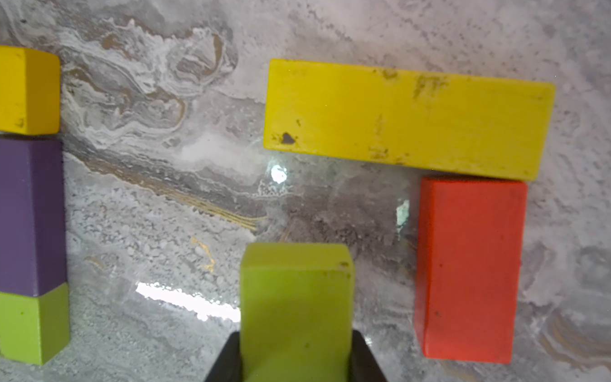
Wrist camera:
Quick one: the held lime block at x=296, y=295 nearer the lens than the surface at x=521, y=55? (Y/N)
Y
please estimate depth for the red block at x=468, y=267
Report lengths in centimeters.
about 11 cm
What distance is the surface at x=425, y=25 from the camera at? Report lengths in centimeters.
about 11 cm
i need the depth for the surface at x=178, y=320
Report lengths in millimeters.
about 136 mm
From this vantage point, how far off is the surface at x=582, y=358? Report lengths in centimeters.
about 13 cm
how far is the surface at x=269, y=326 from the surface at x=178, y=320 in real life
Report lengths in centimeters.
about 7 cm
